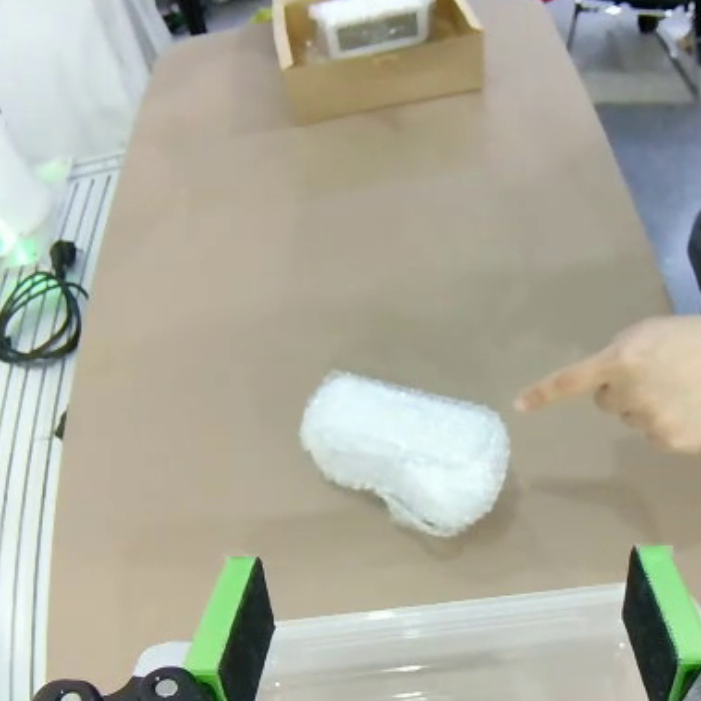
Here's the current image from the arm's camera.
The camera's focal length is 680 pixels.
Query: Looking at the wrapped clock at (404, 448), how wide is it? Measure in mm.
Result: 92
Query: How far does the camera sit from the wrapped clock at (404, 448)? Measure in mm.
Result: 470
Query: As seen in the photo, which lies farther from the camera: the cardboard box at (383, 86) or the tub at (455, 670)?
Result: cardboard box
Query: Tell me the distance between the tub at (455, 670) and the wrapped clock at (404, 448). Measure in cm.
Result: 17
